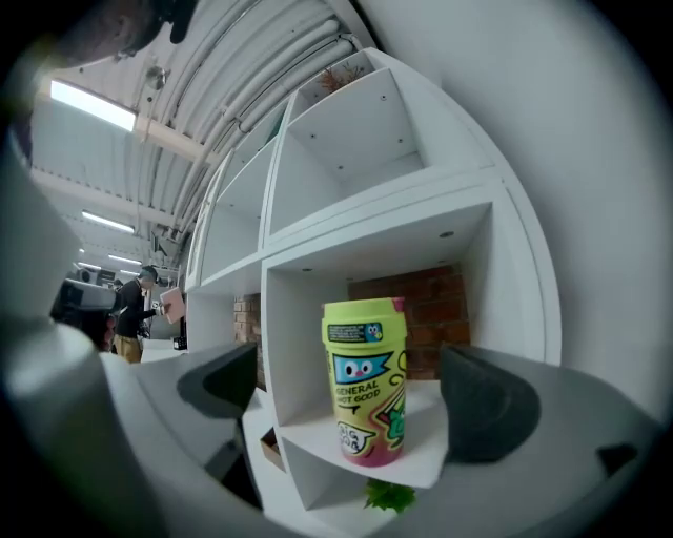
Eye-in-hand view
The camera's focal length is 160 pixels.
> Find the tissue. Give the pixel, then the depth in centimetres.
I can't find the tissue in this picture.
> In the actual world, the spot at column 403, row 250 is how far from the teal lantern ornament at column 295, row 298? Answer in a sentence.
I can't answer that: there isn't a teal lantern ornament in the photo.
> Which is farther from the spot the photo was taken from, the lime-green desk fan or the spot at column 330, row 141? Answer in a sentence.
The camera can't see the lime-green desk fan from here.
